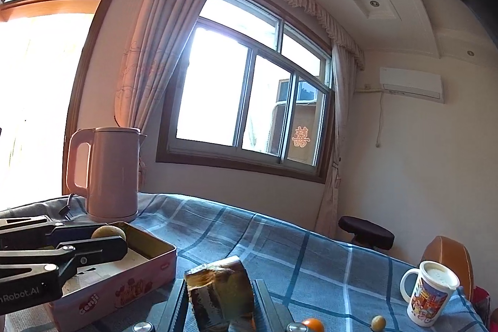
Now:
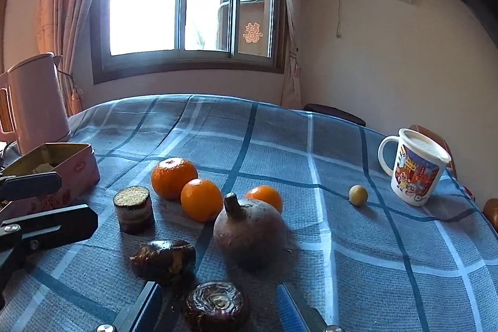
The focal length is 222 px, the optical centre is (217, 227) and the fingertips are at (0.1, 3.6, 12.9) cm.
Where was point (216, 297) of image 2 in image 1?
out of view
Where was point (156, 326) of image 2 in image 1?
out of view
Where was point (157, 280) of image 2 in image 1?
out of view
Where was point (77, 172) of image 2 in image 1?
[162, 270]
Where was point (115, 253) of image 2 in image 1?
out of view
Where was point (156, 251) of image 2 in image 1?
out of view
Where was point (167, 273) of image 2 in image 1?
out of view
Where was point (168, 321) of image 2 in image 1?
out of view
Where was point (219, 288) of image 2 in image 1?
out of view
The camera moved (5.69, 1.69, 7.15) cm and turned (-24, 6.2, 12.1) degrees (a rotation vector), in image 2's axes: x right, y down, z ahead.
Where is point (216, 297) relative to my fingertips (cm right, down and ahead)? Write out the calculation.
Same point in image 1: out of view, so can't triangulate
Depth ~ 11.8 cm
Right of the camera = (x - centre x) * depth / focal length = (216 - 217) * 11.8 / 222 = -0.1 cm
Down from the camera = (y - centre y) * depth / focal length = (297 - 227) * 11.8 / 222 = 3.7 cm
From the fingertips = (right, down, depth) - fingertips = (-0.1, 3.7, 11.8) - (0.1, 3.6, 12.9) = (-0.2, 0.1, -1.1) cm
If I closed now, would that point be between the fingertips? yes
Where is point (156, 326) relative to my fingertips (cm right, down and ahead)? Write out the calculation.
Same point in image 1: out of view, so can't triangulate
Depth ~ 12.5 cm
Right of the camera ~ -3.8 cm
Down from the camera ~ 6.1 cm
From the fingertips = (right, down, depth) - fingertips = (-3.8, 6.1, 12.5) - (0.1, 3.6, 12.9) = (-3.9, 2.5, -0.4) cm
If I closed now, would that point be between the fingertips? no
